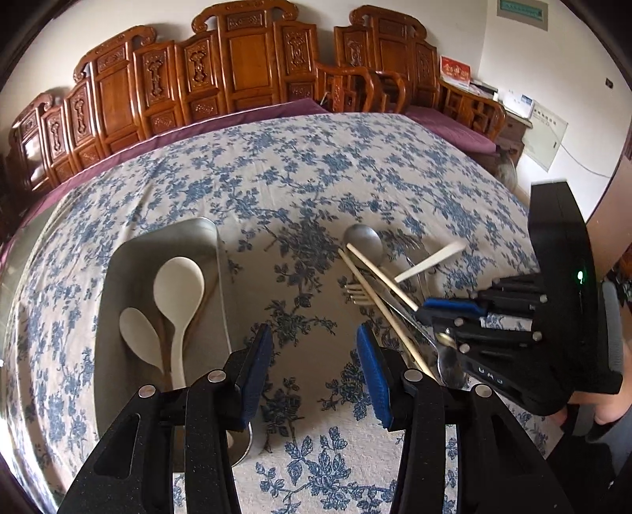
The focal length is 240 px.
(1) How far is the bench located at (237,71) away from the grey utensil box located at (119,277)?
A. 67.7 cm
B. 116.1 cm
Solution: B
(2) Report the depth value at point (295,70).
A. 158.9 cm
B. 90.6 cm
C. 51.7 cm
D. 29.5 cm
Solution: B
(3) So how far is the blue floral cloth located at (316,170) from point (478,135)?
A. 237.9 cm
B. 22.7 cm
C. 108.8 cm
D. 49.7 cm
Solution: C
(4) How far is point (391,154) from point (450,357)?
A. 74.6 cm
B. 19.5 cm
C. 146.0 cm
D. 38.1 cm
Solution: D
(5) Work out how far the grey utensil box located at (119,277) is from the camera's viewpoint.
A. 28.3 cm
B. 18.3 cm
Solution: B
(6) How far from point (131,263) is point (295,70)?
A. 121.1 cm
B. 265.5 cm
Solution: A
